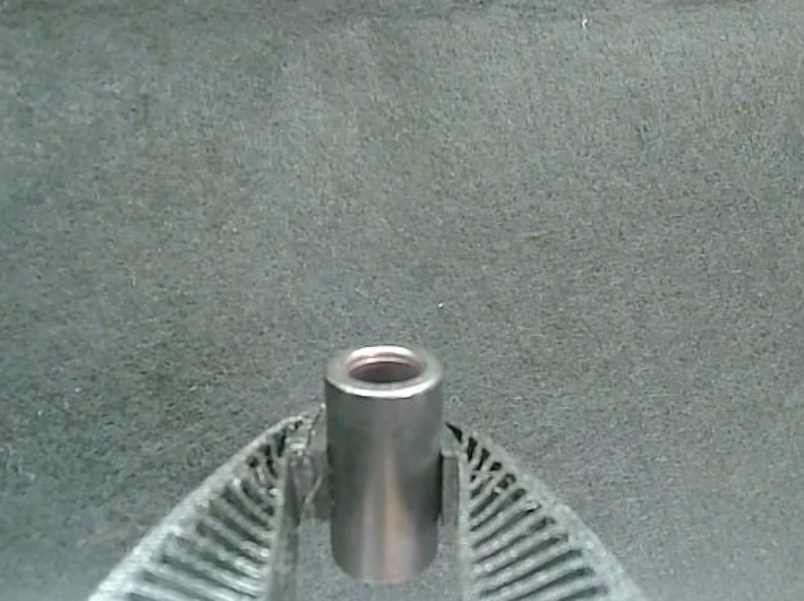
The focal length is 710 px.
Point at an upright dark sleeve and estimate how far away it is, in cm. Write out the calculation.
Pixel: (381, 480)
Opposite edges: (374, 583), (386, 346)
Size in the image = √((386 − 374)² + (583 − 346)²) = 237 px
Actual size ≈ 4.1 cm
Depth = focal length × actual size / size in the image = 710 × 4.1 / 237 = 12.3 cm
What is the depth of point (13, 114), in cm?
19.0
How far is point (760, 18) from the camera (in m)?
0.256
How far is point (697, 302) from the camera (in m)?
0.222
